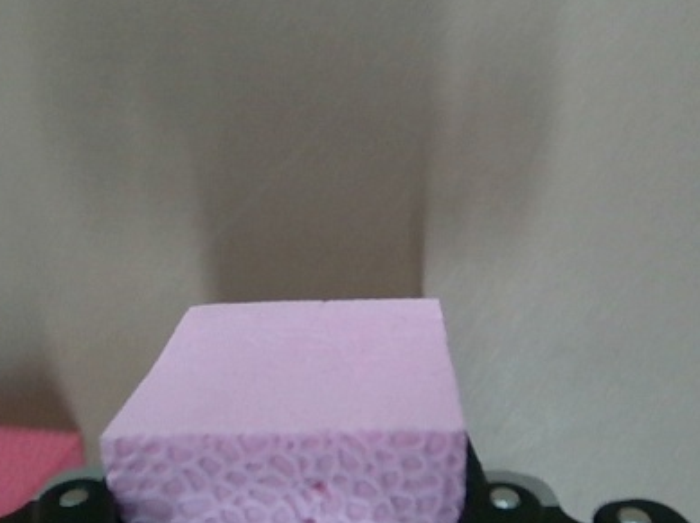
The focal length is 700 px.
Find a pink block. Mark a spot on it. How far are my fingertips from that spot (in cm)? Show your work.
Where the fingertips would meet: at (309, 459), depth ≈ 16.4 cm
Pink block: at (285, 453), depth ≈ 11.3 cm
Ahead = object depth − fingertip depth = 11.3 − 16.4 = -5.1 cm
Right of the fingertips ≈ -0.1 cm
Down from the fingertips ≈ -2.0 cm
Straight-line distance = √(ahead² + right² + down²) = √((-5.1)² + (-0.1)² + (-2.0)²) = 5.5 cm
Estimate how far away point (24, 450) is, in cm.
21.5
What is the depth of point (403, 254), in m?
0.203
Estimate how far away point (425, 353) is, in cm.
14.3
